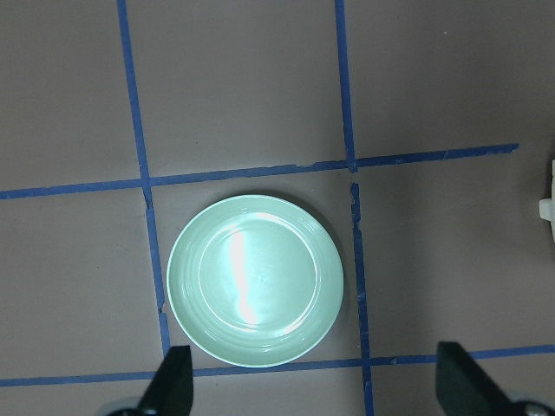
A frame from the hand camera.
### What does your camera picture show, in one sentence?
It shows a pale green plate on a grey surface divided by blue lines, with dark gripper tips at the bottom and a bit of a white object at the right edge.

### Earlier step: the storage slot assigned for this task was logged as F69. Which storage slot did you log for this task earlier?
The storage slot I logged was F69.

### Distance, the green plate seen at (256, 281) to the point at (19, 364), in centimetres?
33.0 cm.

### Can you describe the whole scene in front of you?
A round, pale green plate rests on a grey surface marked with a grid of blue lines. Dark gripper fingers show at the bottom edge of the view, and part of a white object is visible at the right edge. The rest of the surface is mostly empty.

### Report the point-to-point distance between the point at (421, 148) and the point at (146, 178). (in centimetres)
32.2 cm.

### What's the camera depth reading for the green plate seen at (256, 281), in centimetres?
48.3 cm.

